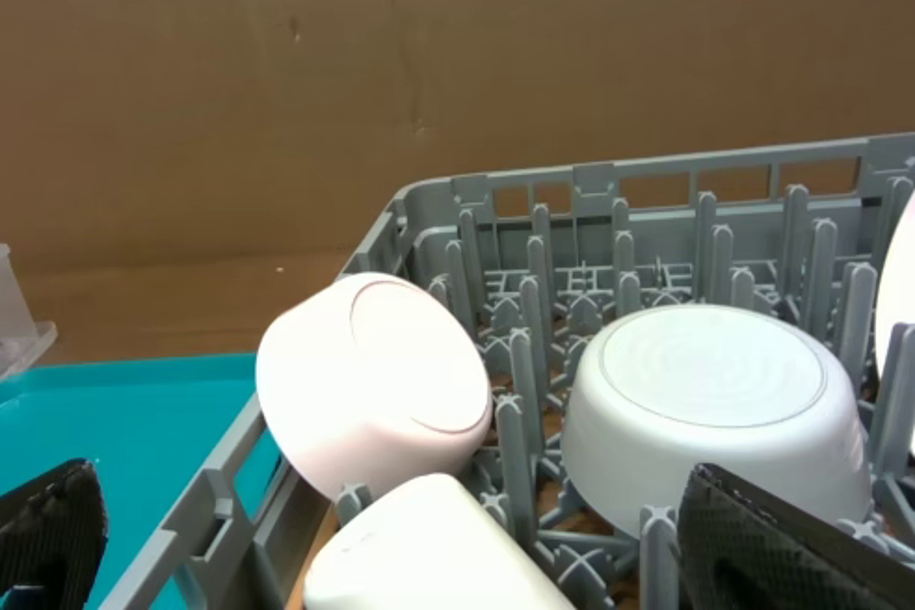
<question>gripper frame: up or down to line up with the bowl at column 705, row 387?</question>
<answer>Move the gripper down.</answer>
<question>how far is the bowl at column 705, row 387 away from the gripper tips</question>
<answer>Around 0.177 m to the bowl at column 705, row 387.</answer>
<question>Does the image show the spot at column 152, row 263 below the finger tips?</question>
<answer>No.</answer>
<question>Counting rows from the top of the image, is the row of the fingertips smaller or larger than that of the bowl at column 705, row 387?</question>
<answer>The row number is larger for the fingertips.</answer>
